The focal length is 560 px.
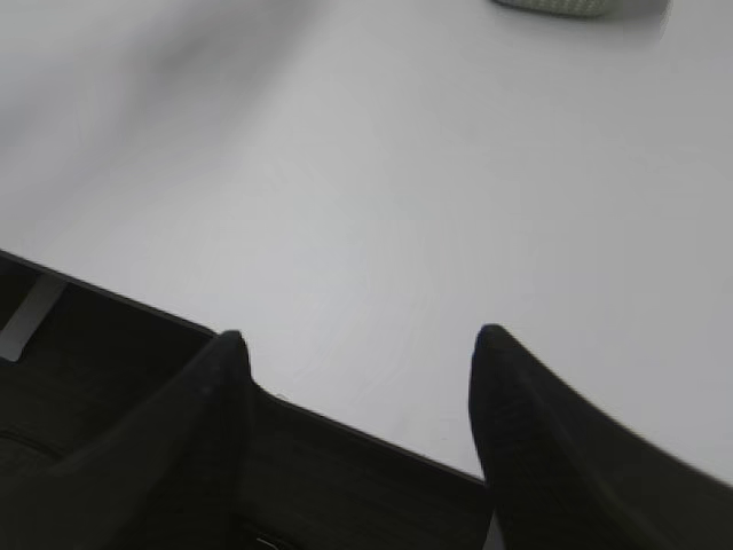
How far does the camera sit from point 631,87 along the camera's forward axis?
0.44m

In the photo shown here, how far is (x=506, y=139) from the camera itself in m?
0.42

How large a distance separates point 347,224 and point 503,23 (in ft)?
0.77

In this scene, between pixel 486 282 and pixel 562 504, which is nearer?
pixel 562 504

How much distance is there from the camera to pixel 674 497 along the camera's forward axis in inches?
2.49

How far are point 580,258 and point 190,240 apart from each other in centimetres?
25.9

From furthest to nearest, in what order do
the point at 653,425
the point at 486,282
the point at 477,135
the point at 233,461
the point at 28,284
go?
the point at 28,284, the point at 477,135, the point at 486,282, the point at 653,425, the point at 233,461

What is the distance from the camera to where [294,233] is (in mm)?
383

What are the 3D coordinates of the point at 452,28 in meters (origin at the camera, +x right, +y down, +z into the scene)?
(0.071, -0.191, 0.477)

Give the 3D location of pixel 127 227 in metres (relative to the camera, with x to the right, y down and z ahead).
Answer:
(-0.166, -0.018, 0.389)

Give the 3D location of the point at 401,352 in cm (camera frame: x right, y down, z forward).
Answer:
(2.0, 5.9, 33.9)

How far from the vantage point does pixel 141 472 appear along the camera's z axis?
71mm

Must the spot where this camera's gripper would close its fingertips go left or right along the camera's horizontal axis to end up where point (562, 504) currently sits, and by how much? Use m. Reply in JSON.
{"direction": "right", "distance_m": 0.026}

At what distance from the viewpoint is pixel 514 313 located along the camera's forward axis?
0.35 meters

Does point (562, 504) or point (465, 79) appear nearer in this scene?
point (562, 504)

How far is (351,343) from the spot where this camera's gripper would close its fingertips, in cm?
22.4

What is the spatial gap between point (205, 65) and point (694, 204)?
1.255ft

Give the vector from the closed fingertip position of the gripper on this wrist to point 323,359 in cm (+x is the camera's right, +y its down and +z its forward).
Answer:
(-2.6, 3.8, 21.8)

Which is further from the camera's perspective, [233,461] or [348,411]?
[348,411]

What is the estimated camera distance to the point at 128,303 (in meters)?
0.36

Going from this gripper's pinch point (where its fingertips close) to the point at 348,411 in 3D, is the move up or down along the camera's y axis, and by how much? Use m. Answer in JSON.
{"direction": "down", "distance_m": 0.065}

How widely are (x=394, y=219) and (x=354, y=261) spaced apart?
0.139 feet

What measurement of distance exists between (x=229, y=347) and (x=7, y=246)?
35.6cm

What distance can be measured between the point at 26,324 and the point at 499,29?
3.185ft

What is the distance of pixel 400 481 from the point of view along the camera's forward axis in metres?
0.91

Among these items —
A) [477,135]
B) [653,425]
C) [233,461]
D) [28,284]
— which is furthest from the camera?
[28,284]

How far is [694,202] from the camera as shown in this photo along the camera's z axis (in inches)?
15.15
